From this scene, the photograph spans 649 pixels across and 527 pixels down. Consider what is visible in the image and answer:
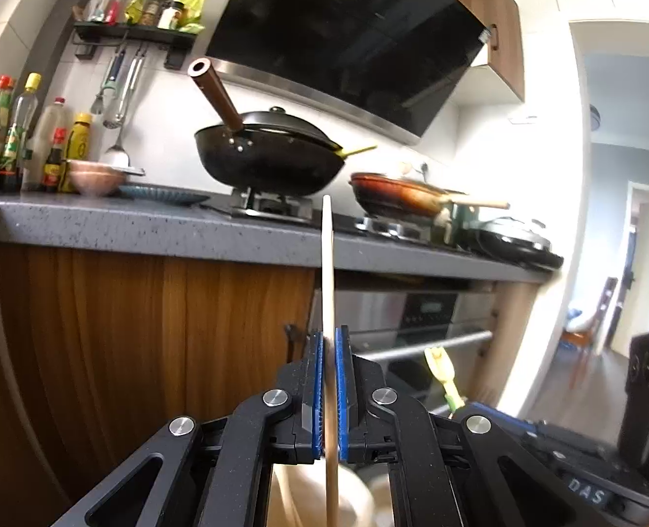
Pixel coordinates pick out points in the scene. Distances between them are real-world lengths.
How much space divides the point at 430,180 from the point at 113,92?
4.257 feet

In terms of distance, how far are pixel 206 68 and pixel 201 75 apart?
0.037 ft

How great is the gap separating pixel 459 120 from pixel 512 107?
12.78 inches

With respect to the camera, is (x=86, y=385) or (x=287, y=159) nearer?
(x=86, y=385)

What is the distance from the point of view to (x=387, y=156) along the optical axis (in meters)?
1.171

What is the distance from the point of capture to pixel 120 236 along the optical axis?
0.274 m

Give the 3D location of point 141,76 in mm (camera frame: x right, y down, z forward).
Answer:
(-545, -554, 649)

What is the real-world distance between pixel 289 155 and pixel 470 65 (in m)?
0.946

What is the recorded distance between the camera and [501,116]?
112.3 cm

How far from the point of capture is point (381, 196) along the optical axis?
0.830 m

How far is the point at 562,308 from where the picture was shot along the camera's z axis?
933 mm

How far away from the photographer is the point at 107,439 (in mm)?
319

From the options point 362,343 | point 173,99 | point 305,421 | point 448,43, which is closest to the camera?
point 305,421

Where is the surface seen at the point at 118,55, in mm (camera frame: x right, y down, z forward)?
(-579, -579, 545)

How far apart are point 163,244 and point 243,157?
289mm

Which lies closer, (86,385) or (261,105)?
(86,385)

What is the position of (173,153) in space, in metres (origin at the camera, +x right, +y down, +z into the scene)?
(-0.446, -0.325, 0.776)

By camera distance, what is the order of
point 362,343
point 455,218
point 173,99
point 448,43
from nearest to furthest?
point 362,343 < point 173,99 < point 448,43 < point 455,218

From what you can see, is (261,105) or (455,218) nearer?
(261,105)

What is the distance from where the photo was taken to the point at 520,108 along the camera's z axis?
3.379ft

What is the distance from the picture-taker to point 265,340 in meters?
0.428

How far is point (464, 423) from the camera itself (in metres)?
0.063

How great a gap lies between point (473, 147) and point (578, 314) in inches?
59.06
